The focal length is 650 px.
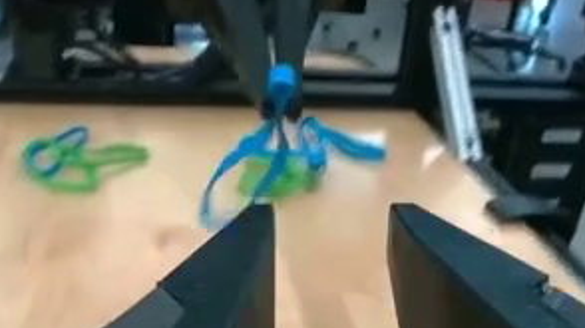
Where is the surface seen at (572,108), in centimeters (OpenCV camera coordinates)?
(29.5, -5.9, 68.6)

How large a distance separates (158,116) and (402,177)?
222 mm

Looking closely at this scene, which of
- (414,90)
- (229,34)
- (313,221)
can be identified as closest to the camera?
(229,34)

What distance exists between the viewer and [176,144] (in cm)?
52.8

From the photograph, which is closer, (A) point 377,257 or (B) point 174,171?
(A) point 377,257

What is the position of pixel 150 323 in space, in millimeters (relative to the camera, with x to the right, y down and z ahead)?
(-14, 16, 66)

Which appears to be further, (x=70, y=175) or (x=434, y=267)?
(x=70, y=175)

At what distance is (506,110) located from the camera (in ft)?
2.200

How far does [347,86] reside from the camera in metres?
0.659

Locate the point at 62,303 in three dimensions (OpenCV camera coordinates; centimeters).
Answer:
(-12.2, 7.4, 34.3)

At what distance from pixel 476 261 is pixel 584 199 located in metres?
0.719

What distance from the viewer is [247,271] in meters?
0.079

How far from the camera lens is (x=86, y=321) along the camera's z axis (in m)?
0.333

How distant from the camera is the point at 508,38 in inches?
141.61

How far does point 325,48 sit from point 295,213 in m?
0.376

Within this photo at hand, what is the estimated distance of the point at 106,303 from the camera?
347 mm

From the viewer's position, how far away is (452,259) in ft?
0.276

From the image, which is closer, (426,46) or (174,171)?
(174,171)

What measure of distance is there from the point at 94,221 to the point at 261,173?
0.134 meters

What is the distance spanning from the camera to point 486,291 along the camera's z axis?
75 mm

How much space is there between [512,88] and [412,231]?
2.099 ft

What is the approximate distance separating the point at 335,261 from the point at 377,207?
0.079m

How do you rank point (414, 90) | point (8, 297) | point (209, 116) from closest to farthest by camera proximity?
point (8, 297), point (209, 116), point (414, 90)
